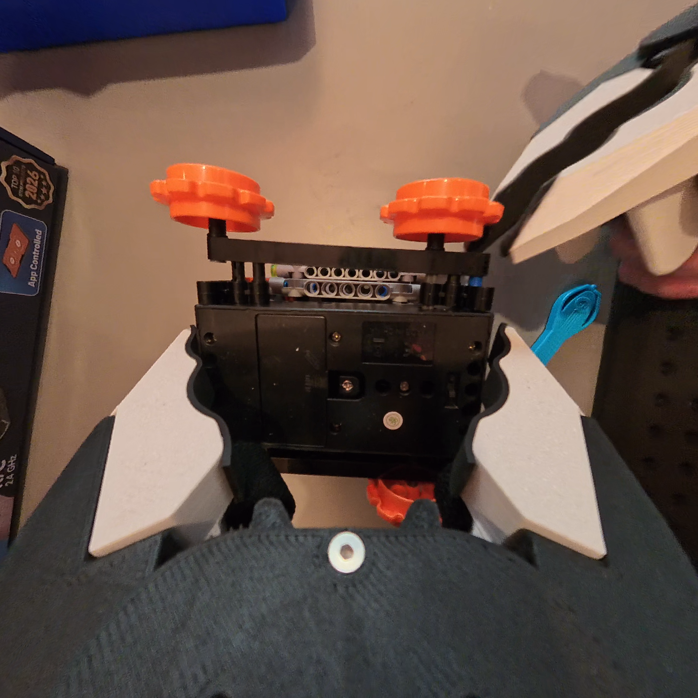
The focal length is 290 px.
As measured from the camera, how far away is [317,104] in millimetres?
209

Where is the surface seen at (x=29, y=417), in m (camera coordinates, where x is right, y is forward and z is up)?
(-0.249, 0.228, -0.053)

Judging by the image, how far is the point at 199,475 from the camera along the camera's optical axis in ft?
0.212

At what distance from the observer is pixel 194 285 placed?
219mm

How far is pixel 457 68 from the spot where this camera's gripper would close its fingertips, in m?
0.202

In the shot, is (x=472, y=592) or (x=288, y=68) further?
(x=288, y=68)

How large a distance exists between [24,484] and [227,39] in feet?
1.210

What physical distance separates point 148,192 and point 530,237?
25.2 cm

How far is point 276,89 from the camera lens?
0.685ft

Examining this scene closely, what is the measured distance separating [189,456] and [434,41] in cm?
29.1

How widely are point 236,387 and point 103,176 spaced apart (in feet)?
0.740

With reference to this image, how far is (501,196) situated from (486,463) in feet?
0.324

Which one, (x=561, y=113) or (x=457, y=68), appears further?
(x=457, y=68)

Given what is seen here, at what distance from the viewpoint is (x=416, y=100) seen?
20.6cm

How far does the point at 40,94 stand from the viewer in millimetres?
214

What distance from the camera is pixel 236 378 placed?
0.109m

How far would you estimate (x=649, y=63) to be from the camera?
4.66 inches

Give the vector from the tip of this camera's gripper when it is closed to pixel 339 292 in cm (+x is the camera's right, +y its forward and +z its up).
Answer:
(-0.4, -3.5, 0.7)

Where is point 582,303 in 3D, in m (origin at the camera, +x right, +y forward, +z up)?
(0.161, 0.202, 0.032)

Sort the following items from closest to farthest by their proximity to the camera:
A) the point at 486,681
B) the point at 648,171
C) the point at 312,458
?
the point at 486,681
the point at 648,171
the point at 312,458

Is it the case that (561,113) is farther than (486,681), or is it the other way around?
(561,113)

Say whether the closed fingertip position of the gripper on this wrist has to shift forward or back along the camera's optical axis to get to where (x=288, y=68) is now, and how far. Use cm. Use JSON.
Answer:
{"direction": "forward", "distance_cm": 5.6}

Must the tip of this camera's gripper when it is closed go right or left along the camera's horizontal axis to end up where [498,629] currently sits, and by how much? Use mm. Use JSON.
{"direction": "right", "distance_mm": 21}

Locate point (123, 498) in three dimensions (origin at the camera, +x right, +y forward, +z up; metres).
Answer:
(-0.047, 0.061, -0.031)

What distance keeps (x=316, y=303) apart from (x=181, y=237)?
167mm

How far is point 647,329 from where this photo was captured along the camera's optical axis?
0.191 metres

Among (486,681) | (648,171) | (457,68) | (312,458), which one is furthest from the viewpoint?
(457,68)
